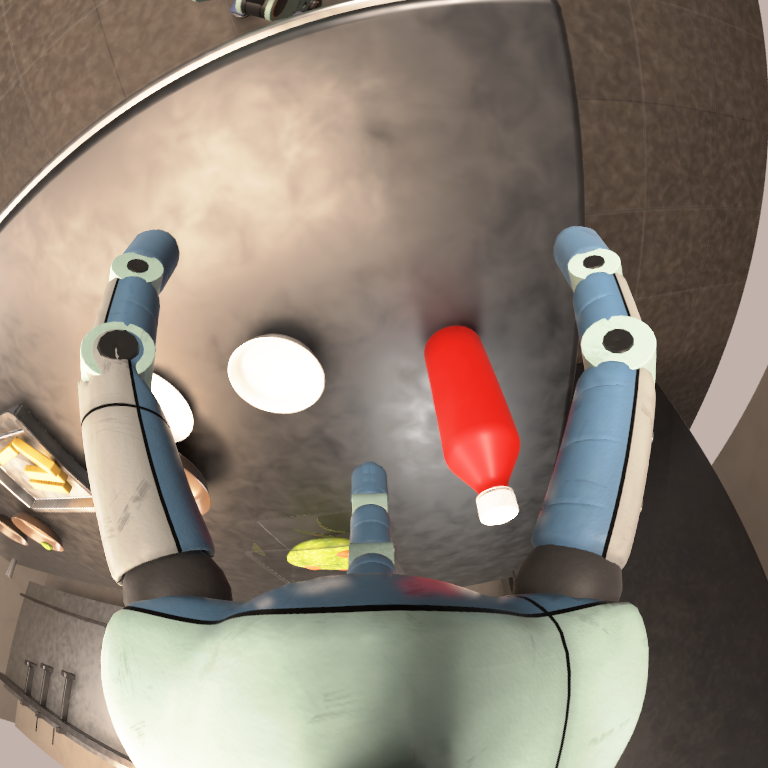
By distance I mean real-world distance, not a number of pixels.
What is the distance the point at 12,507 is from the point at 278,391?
58.37 inches

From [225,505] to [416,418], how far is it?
0.495m

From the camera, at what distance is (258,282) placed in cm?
41.2

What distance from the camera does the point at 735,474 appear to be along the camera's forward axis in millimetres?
2231

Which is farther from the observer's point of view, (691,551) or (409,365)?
(691,551)

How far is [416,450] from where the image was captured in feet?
2.076

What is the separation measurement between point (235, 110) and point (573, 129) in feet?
1.161

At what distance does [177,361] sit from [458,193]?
437 millimetres

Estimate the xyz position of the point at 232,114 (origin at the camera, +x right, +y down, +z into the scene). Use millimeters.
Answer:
(-152, -270, 279)

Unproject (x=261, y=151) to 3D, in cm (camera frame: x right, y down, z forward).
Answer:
(-12.5, -23.7, 31.0)

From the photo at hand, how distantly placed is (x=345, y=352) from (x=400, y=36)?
38.5 cm

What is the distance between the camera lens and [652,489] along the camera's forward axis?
1081 mm

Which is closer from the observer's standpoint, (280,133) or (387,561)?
(387,561)

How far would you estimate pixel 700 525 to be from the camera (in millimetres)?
907

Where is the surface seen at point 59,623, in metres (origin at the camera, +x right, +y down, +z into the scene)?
(-2.689, 1.985, 1.731)

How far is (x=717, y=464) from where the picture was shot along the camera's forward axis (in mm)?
2514

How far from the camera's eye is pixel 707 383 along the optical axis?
1825mm

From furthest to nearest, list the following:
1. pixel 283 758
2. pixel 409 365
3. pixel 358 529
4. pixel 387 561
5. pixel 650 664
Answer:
pixel 650 664 → pixel 409 365 → pixel 358 529 → pixel 387 561 → pixel 283 758

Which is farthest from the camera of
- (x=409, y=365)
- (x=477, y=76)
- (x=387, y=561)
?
(x=409, y=365)

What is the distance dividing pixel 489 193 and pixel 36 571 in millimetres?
6666

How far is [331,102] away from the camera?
0.283 m

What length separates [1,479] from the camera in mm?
671
